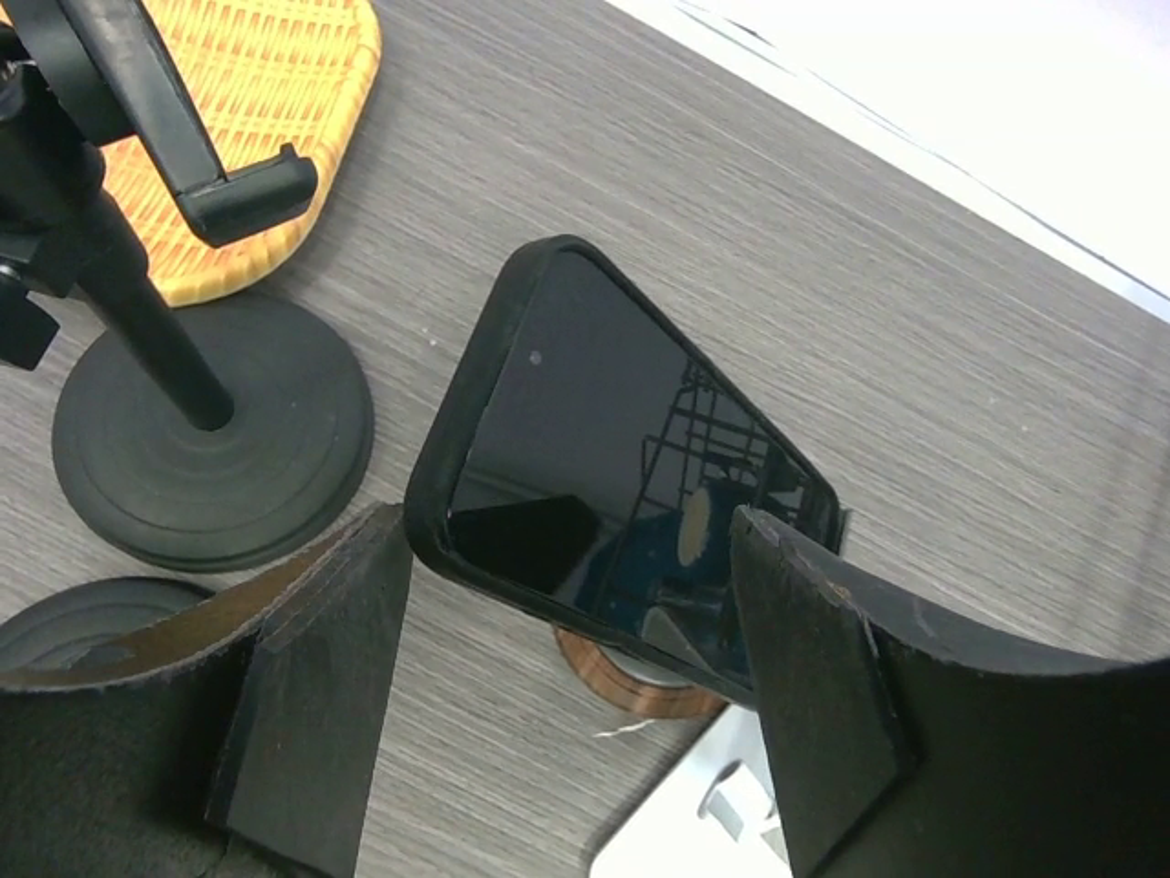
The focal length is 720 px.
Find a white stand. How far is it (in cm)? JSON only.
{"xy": [684, 827], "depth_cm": 25.6}
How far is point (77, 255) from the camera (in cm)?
14.6
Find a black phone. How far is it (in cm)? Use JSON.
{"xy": [591, 458], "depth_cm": 14.9}
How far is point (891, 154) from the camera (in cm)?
39.9
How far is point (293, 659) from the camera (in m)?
0.089
